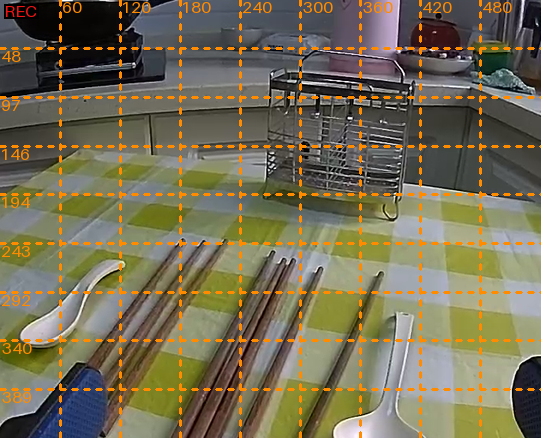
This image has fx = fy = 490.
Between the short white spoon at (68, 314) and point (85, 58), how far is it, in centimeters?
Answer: 70.1cm
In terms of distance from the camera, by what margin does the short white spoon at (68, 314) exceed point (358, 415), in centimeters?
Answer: 7.5cm
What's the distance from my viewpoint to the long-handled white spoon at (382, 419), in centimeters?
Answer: 27.5cm
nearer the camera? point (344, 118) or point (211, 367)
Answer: Point (211, 367)
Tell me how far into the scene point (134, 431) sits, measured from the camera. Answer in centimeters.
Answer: 27.4cm
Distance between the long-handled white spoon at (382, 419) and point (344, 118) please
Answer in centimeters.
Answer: 33.0cm
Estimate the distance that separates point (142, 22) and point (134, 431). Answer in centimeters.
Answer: 119.5cm
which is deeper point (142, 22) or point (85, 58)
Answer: Point (142, 22)
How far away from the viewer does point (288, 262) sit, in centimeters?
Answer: 45.6cm
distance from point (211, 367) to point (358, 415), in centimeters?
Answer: 10.4cm
